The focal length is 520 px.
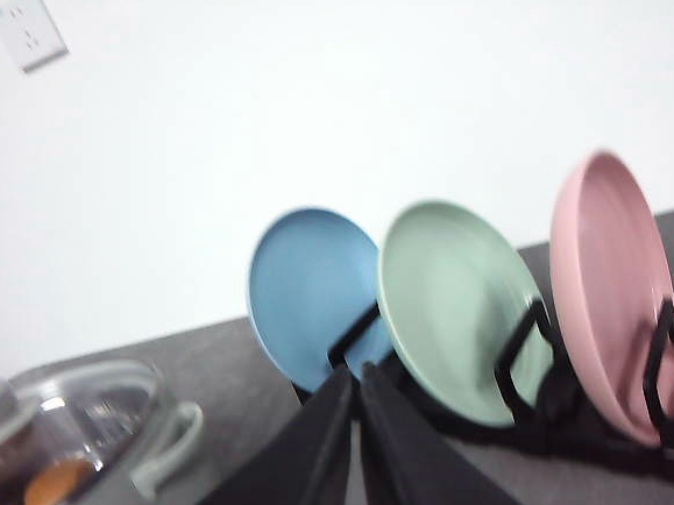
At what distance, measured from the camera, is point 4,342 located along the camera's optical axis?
1.041 metres

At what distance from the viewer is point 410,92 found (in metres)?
0.703

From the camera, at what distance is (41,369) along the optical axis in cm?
102.4

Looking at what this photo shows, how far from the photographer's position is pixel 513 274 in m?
0.508

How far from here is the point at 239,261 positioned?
0.864 meters

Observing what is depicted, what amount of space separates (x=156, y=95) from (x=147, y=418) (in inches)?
20.94

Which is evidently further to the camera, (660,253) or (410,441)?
(660,253)

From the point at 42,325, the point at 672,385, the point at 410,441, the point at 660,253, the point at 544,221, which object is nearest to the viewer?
the point at 410,441

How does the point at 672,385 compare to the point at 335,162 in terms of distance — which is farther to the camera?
the point at 335,162

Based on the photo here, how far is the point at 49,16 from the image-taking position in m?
0.753

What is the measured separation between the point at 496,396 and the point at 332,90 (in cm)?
46.7

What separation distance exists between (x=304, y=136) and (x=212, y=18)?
0.195 meters

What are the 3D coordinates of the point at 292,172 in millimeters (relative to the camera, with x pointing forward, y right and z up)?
(783, -65, 118)

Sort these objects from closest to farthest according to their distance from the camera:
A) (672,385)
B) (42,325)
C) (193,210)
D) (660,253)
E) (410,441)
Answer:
(410,441) → (672,385) → (660,253) → (193,210) → (42,325)

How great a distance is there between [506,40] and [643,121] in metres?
0.200

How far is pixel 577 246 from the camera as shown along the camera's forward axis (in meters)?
0.304

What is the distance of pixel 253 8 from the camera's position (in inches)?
27.66

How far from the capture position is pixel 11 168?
0.878 meters

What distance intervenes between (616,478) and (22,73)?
90.6cm

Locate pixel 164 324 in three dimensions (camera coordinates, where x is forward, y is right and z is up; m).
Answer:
(0.946, -0.305, -0.127)

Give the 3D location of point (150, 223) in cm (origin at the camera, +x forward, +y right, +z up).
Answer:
(86.9, -30.3, 4.6)

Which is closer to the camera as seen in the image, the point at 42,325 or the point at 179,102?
the point at 179,102

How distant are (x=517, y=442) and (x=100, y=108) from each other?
0.730 metres
